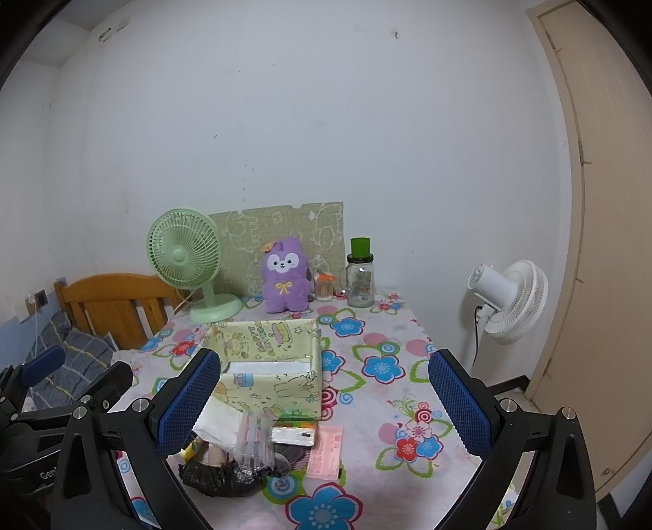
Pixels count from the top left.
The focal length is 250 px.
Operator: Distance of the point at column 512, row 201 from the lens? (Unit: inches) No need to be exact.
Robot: It's about 28 inches away.
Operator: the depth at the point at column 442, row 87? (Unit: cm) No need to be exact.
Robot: It's about 59 centimeters away.
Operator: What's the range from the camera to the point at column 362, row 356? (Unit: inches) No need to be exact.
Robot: It's roughly 19 inches from the lens.
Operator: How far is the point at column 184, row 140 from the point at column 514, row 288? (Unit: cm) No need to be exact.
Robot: Close to 116 centimeters.
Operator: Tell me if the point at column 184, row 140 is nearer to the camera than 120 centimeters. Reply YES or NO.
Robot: YES
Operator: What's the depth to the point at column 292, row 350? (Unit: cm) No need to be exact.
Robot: Somewhere near 46 centimeters.
